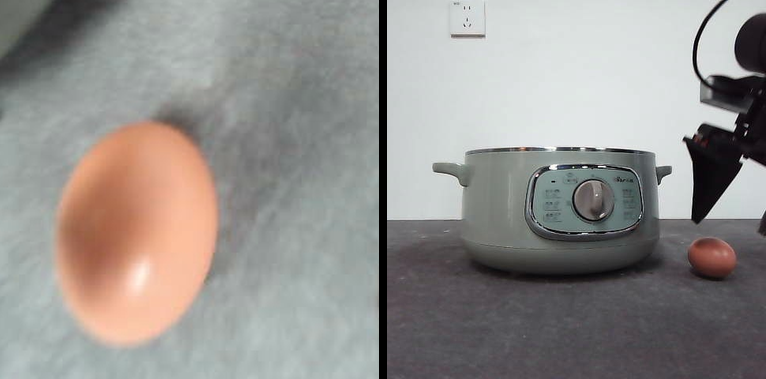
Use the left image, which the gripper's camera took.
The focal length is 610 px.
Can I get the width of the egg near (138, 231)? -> approximately 4.3 centimetres
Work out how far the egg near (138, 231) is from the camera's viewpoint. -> approximately 15.5 centimetres
